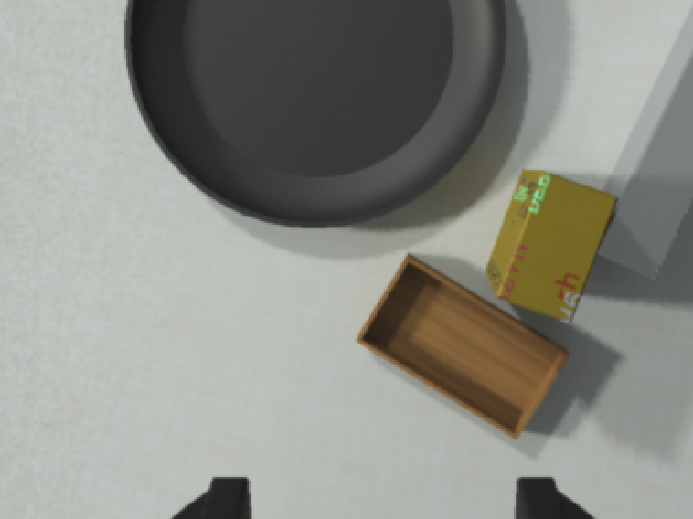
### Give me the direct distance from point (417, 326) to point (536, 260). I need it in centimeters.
8cm

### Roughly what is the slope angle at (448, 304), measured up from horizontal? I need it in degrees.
0°

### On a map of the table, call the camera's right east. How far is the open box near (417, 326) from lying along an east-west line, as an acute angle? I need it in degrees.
31°

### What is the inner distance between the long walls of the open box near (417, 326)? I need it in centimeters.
3cm

